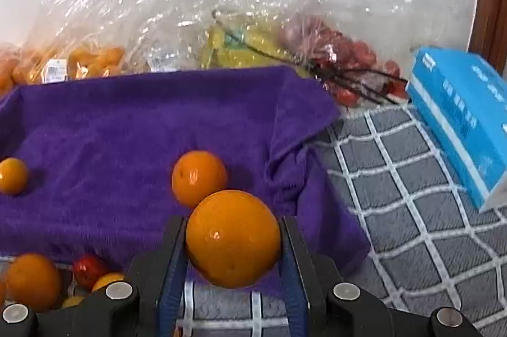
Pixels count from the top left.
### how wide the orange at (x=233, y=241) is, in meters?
Roughly 0.030 meters.

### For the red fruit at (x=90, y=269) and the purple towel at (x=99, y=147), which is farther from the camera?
The purple towel.

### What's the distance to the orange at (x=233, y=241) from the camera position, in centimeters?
Roughly 9.8 centimeters.

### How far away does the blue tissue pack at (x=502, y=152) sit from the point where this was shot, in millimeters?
Roughly 193 millimeters.

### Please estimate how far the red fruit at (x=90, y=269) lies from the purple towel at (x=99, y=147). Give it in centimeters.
Roughly 14.7 centimeters.

